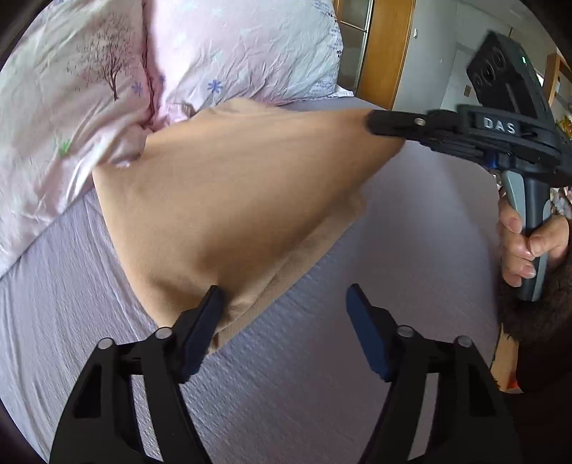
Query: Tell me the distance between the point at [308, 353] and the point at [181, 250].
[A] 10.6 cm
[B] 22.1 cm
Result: A
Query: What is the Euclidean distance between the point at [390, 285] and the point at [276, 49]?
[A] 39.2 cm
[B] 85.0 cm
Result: A
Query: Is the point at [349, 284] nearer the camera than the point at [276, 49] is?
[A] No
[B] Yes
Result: B
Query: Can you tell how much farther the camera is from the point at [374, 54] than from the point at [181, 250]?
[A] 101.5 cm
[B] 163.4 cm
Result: A
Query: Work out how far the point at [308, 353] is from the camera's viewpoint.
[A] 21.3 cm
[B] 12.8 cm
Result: B
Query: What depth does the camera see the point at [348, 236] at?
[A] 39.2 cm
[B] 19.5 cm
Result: B
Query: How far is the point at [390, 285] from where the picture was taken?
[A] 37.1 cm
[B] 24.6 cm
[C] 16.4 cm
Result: C
